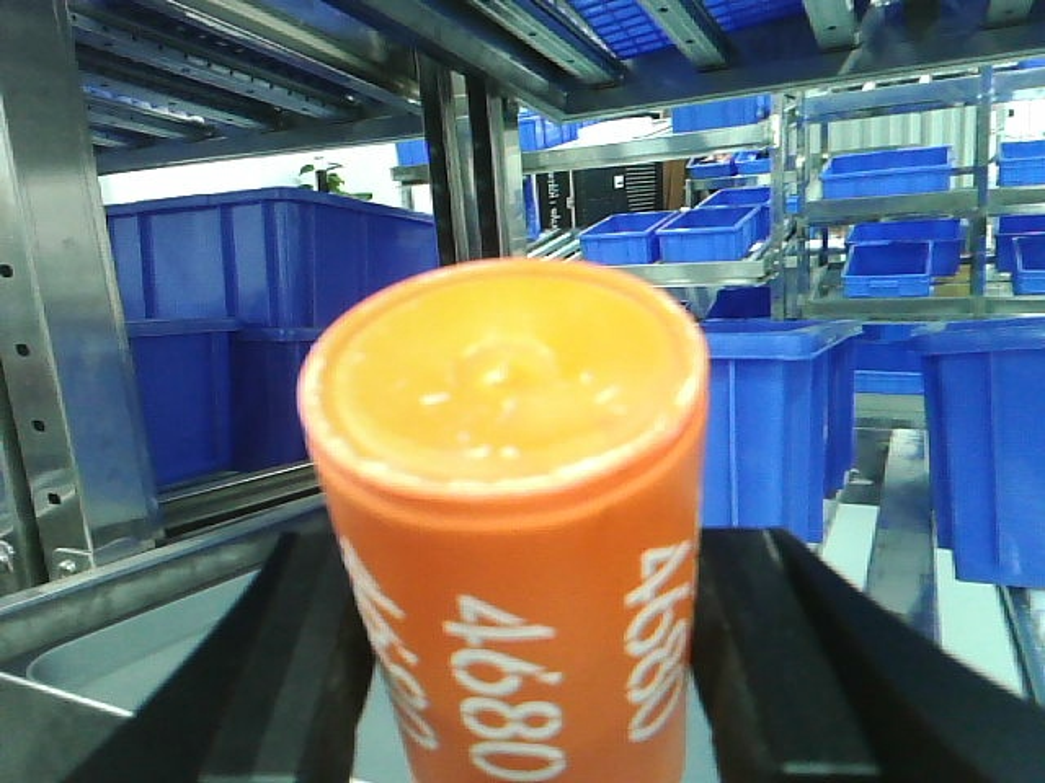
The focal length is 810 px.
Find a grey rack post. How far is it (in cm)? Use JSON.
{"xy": [66, 327], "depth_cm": 49.3}
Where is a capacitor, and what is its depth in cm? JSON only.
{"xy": [508, 491], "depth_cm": 7.3}
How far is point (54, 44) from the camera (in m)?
0.47
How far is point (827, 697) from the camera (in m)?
0.08
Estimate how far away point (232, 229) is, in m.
0.91
